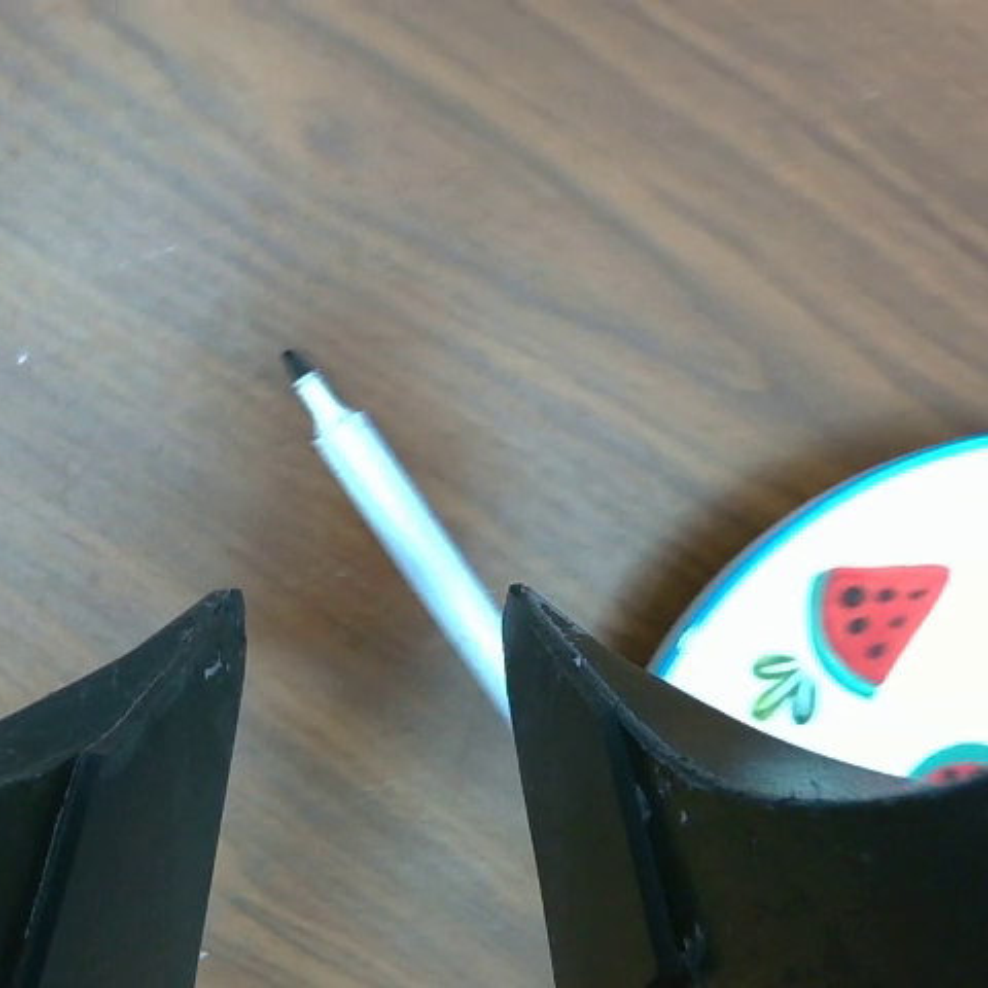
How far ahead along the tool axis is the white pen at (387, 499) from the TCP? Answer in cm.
~3.9 centimetres.

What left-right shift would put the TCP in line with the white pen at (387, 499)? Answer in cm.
0.4 centimetres to the right.

